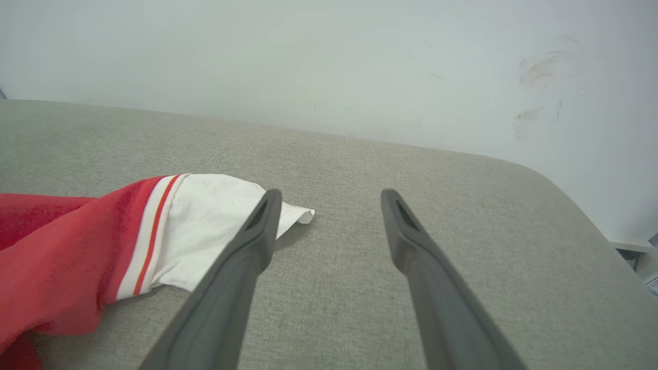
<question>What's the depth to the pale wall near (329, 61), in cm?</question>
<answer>Approx. 49.0 centimetres</answer>
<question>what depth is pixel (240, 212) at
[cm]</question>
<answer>Approx. 19.6 centimetres</answer>
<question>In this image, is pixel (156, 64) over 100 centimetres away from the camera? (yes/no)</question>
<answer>No</answer>
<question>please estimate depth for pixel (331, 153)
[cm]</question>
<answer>Approx. 34.3 centimetres</answer>
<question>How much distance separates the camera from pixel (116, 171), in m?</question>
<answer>Approx. 0.266 metres</answer>
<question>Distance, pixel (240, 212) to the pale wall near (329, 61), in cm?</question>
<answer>Approx. 39.9 centimetres</answer>
